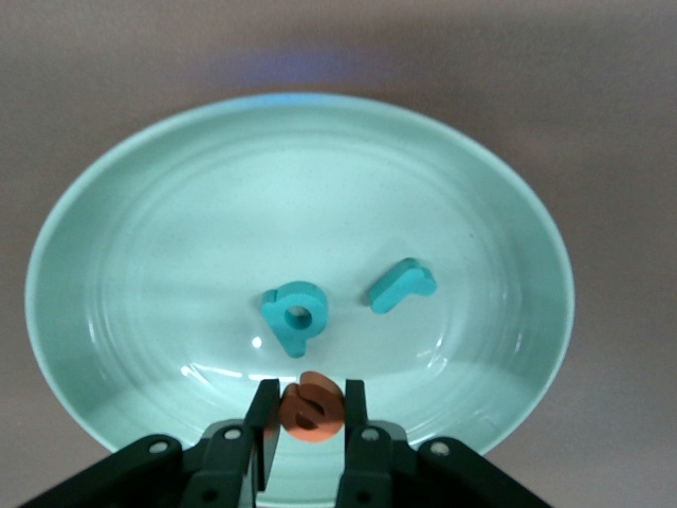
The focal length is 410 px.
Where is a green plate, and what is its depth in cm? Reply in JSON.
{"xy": [127, 243], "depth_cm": 14.8}
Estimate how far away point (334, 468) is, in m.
0.212
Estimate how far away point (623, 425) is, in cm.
22.6
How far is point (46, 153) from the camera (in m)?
0.138
